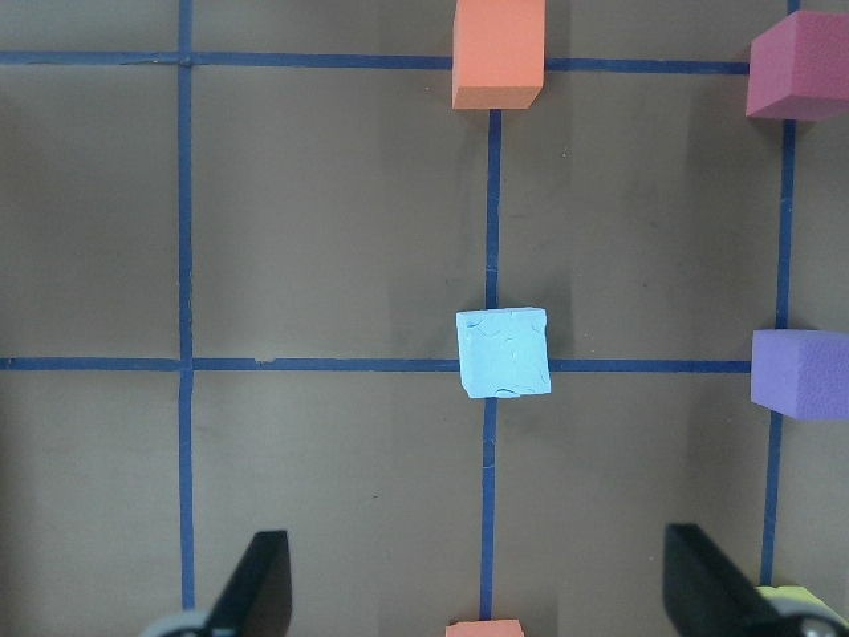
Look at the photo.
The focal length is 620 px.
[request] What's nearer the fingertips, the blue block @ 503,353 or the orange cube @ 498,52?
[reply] blue block
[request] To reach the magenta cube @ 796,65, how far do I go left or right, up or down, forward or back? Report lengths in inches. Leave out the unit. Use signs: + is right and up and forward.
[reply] 9.7, 8.0, 11.6
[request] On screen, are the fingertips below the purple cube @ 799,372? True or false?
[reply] true
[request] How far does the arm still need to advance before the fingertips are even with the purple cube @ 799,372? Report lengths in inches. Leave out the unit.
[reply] 11.2
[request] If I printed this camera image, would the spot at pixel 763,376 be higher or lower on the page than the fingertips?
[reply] higher
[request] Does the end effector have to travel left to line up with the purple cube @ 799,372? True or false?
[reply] false
